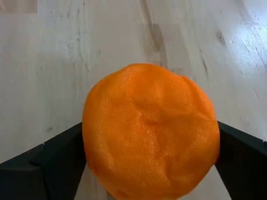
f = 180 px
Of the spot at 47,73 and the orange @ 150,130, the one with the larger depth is the spot at 47,73.
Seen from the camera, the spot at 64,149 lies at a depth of 2.8 inches.
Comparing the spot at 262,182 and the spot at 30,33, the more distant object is the spot at 30,33.
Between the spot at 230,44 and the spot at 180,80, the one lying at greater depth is the spot at 230,44.
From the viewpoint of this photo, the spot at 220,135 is 3.4 inches away.
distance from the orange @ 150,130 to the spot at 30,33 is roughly 5.4 inches
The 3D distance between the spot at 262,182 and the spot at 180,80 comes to 2.1 inches.
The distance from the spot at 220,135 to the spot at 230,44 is 5.0 inches.
